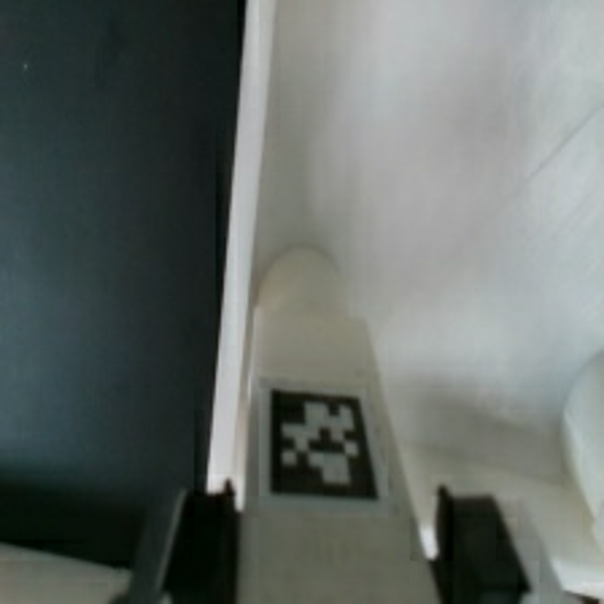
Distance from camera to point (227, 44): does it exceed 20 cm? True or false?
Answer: False
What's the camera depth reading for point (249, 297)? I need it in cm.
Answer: 14.4
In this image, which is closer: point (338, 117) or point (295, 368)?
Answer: point (295, 368)
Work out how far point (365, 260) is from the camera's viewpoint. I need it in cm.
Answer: 14.4
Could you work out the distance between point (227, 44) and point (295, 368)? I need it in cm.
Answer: 6.8
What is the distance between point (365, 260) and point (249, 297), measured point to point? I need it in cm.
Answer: 4.0
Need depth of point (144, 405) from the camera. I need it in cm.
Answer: 15.3
